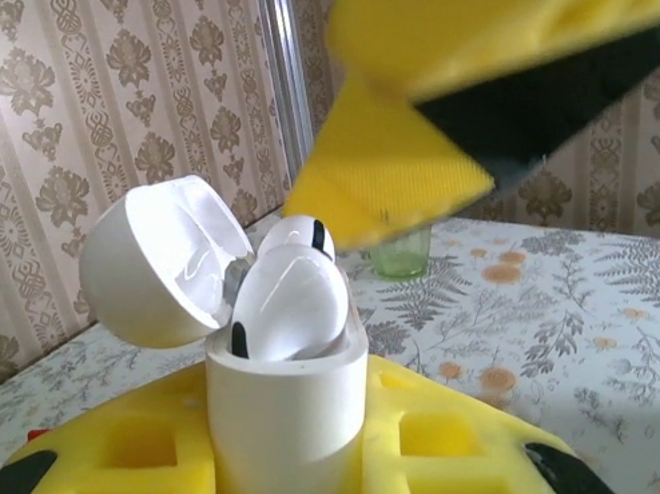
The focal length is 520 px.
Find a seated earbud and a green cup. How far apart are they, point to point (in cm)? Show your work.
Seated earbud: at (291, 305), depth ≈ 6.5 cm
Green cup: at (401, 258), depth ≈ 59.2 cm
Gap in the image plane ≈ 14.7 cm
Depth gap = 59.2 - 6.5 = 52.7 cm
Distance = √(gap in the image plane² + depth gap²) = √(14.7² + 52.7²) = 54.7 cm
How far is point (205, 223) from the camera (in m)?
0.087
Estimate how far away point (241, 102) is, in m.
0.834
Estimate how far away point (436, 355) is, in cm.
47.5
